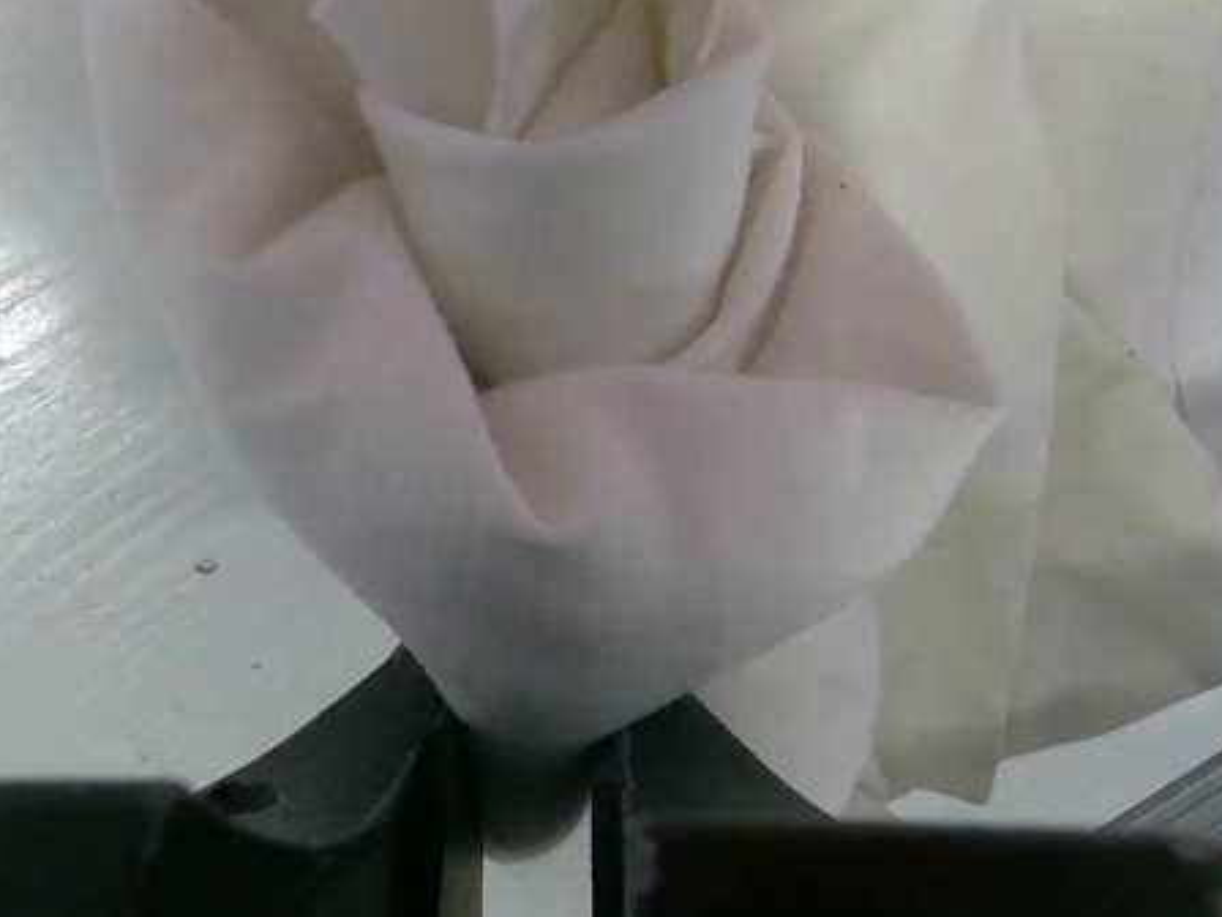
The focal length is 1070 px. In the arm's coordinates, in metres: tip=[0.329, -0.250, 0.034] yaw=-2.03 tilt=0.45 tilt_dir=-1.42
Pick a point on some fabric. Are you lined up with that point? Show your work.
Fabric: at (620, 197)
Going straight down, the gripper lands at: (498, 499)
Offset right in the image ≈ 0.005 m
Offset up in the image ≈ 0.062 m
Image right, in the arm's axes = (cos(yaw), sin(yaw)) = (cos(-2.03), sin(-2.03)) = (-0.443, -0.896)
Image up, in the arm's axes = (-sin(yaw), cos(yaw)) = (0.896, -0.443)
Move = offset right * image right + offset up * image up = 0.005 * (-0.443, -0.896) + 0.062 * (0.896, -0.443) = (0.053, -0.032) m
New position = tip + move = (0.329, -0.250) + (0.053, -0.032) = (0.382, -0.282) m
Length of the move = sqrt(0.053^2 + (-0.032)^2) = 0.062 m
Lined up (within 0.02 m)? 0.062 >= 0.02, so no
